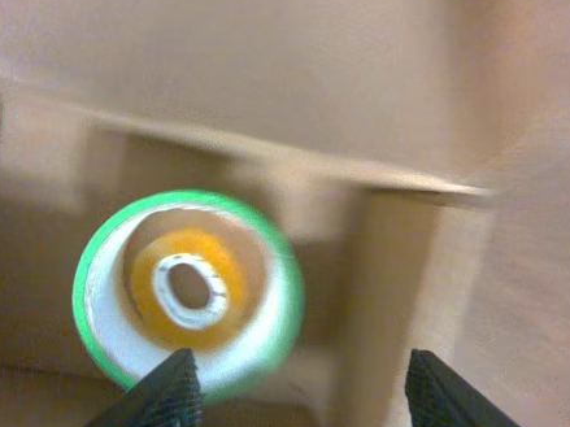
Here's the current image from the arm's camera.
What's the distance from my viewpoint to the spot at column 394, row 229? Somewhere near 184 mm.
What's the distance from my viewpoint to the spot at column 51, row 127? Somewhere near 213 mm.
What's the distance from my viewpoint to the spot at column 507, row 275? Somewhere near 254 mm.
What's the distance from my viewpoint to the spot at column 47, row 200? Somewhere near 216 mm.
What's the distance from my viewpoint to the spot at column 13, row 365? Somewhere near 221 mm.
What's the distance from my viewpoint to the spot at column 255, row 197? Somewhere near 230 mm.
